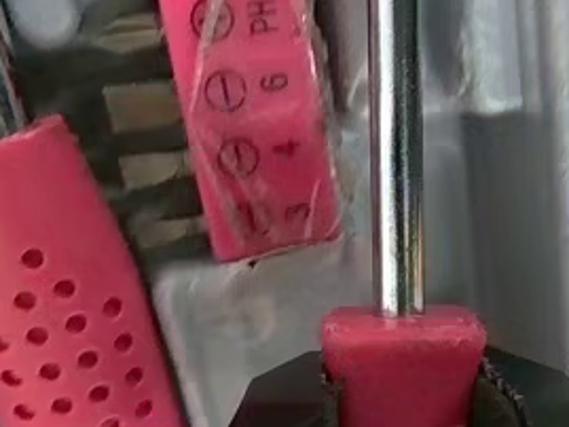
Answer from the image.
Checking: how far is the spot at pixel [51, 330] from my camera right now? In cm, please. 9.9 cm
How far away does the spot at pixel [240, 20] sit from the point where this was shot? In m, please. 0.098 m
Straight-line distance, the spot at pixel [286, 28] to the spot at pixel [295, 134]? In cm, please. 1.2 cm
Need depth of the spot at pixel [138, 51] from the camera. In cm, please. 10.1 cm
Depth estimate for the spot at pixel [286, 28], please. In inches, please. 3.9 in
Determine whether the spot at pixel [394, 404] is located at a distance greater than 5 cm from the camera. yes
